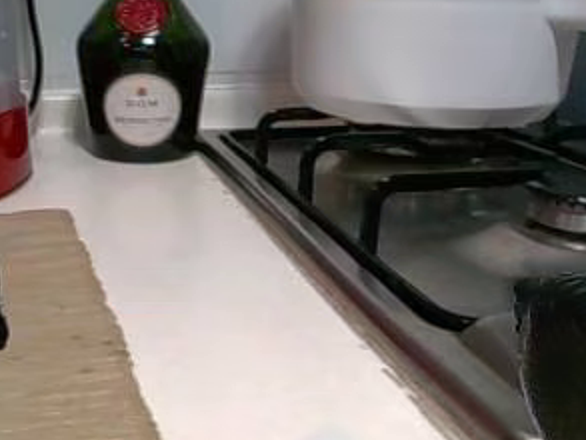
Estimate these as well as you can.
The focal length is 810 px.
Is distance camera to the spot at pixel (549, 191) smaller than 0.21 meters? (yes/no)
No.

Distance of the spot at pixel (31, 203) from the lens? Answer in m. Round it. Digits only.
0.49

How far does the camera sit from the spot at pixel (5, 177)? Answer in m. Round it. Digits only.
0.50

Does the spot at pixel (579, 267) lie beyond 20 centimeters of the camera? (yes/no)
Yes.

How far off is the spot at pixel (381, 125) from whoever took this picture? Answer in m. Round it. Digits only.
0.53

